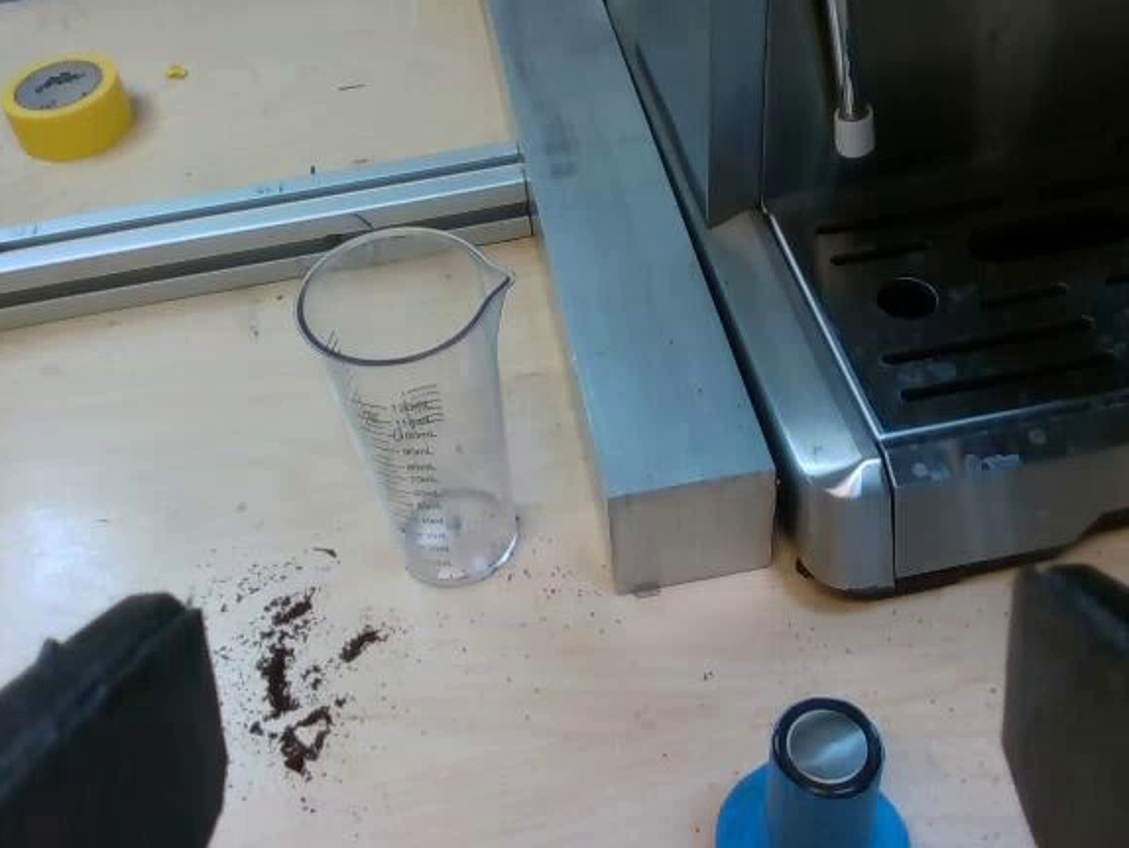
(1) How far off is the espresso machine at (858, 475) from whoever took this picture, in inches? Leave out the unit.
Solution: 13.5
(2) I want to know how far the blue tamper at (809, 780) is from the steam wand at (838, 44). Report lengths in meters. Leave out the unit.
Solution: 0.224
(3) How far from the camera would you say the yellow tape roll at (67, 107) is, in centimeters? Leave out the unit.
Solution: 56.7
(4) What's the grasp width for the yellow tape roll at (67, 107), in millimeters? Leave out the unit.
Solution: 56
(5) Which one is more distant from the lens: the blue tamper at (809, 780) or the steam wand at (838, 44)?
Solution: steam wand
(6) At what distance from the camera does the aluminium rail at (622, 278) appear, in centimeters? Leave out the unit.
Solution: 41.3
